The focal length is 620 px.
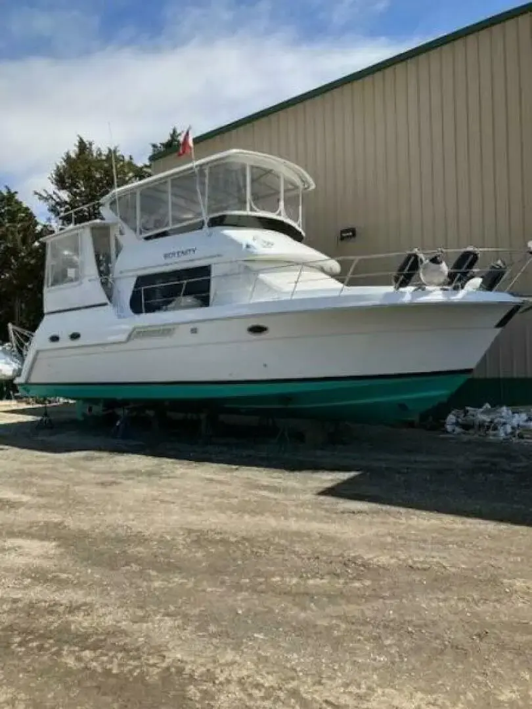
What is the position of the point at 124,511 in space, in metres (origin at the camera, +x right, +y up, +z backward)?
(-1.12, -1.25, -4.95)

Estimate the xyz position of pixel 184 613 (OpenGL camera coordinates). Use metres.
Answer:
(-0.39, -1.25, -3.02)

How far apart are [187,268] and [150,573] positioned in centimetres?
543

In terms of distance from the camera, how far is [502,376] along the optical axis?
940 cm

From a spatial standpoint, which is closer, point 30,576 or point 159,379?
point 30,576

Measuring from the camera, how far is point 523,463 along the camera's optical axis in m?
6.59

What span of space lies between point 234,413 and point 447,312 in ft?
10.3

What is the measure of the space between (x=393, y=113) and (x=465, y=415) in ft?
17.0

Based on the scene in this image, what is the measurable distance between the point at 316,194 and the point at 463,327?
5401mm

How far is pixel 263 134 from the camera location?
1236cm

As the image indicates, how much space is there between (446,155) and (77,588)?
8802mm

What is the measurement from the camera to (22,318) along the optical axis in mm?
24156

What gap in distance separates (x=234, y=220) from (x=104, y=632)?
6.50m

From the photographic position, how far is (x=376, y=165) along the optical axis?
10.7 metres

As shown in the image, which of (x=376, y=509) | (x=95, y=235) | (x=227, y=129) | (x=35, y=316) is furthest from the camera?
(x=35, y=316)

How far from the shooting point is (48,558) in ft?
12.6

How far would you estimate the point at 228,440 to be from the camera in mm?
8500

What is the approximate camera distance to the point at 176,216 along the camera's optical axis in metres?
9.03

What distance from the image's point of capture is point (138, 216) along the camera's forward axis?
9.41m

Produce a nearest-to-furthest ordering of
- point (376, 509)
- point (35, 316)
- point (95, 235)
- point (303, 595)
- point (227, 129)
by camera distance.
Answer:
1. point (303, 595)
2. point (376, 509)
3. point (95, 235)
4. point (227, 129)
5. point (35, 316)

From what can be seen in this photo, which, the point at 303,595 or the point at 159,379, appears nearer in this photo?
the point at 303,595

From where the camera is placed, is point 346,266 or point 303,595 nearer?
point 303,595

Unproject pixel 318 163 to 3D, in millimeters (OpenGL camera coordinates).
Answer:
(972, 3518, -11461)
